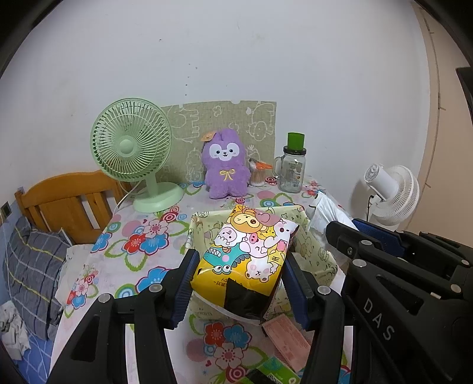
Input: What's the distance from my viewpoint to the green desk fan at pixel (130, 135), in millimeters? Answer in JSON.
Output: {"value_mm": 331}
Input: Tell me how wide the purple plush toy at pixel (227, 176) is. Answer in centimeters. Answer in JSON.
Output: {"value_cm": 11.9}
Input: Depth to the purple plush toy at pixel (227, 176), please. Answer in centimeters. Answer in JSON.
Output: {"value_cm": 51.8}
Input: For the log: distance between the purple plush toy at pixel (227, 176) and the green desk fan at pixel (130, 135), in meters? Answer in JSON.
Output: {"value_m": 0.289}
